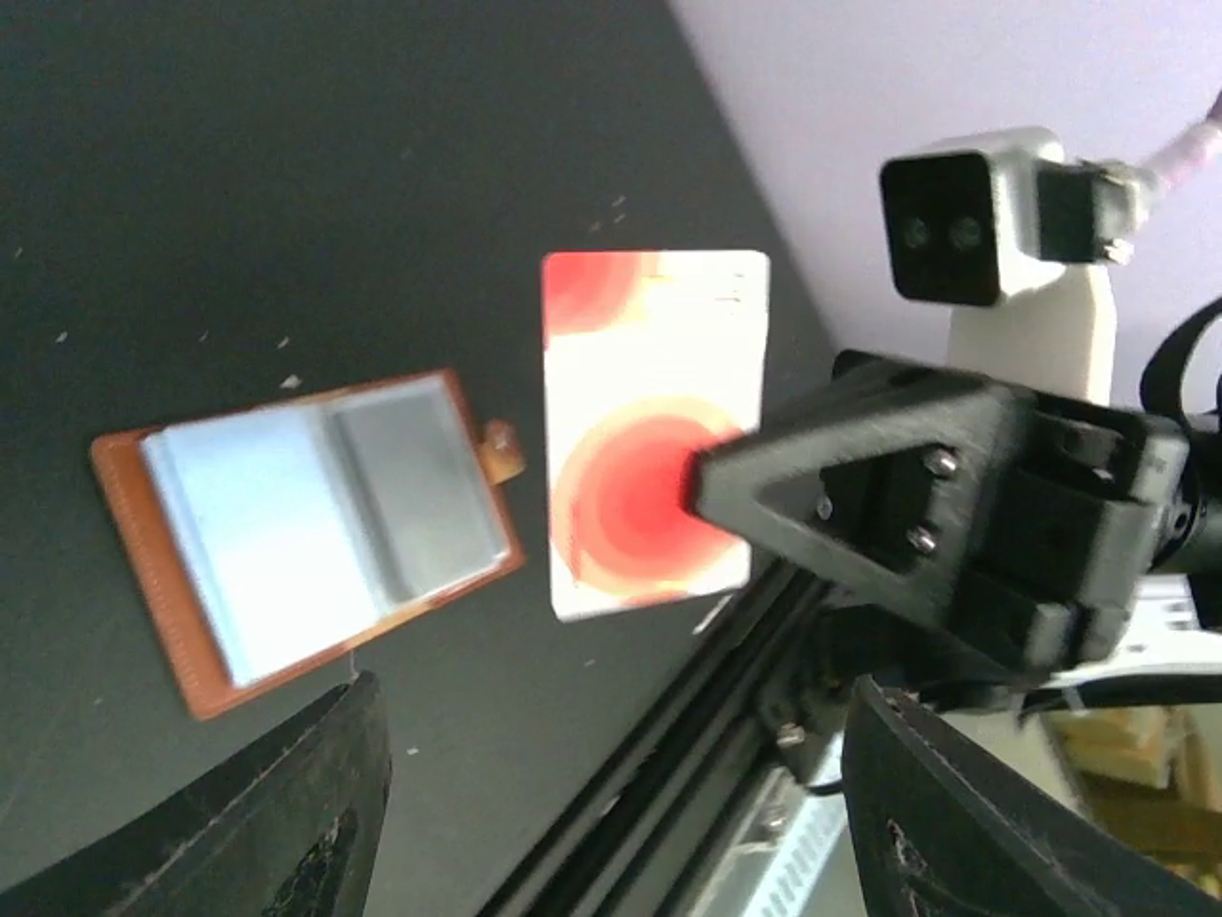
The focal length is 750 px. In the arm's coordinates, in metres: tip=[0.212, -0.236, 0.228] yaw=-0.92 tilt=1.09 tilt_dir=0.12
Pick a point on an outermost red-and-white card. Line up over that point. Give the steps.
Outermost red-and-white card: at (655, 335)
Where the gripper would land: (152, 767)
Gap right in the picture ≈ 0.035 m
Gap up in the picture ≈ 0.089 m
Picture right, in the arm's axes = (cos(yaw), sin(yaw)) = (cos(-0.92), sin(-0.92)) = (0.606, -0.796)
Picture up, in the arm's axes = (-sin(yaw), cos(yaw)) = (0.796, 0.606)
Move = gap right × picture right + gap up × picture up = 0.035 × (0.606, -0.796) + 0.089 × (0.796, 0.606) = (0.092, 0.026) m
New position = tip + move = (0.212, -0.236) + (0.092, 0.026) = (0.304, -0.210) m
Distance to move = √(0.092² + 0.026²) = 0.096 m
Already lined up (within 0.02 m)? 0.096 ≥ 0.02, so no
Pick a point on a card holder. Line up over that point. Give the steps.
Card holder: at (405, 463)
Where the gripper would land: (152, 767)
Gap right in the picture ≈ 0.068 m
Gap up in the picture ≈ 0.128 m
Picture right, in the arm's axes = (cos(yaw), sin(yaw)) = (cos(-0.92), sin(-0.92)) = (0.606, -0.796)
Picture up, in the arm's axes = (-sin(yaw), cos(yaw)) = (0.796, 0.606)
Move = gap right × picture right + gap up × picture up = 0.068 × (0.606, -0.796) + 0.128 × (0.796, 0.606) = (0.143, 0.023) m
New position = tip + move = (0.212, -0.236) + (0.143, 0.023) = (0.355, -0.213) m
Distance to move = √(0.143² + 0.023²) = 0.145 m
Already lined up (within 0.02 m)? 0.145 ≥ 0.02, so no
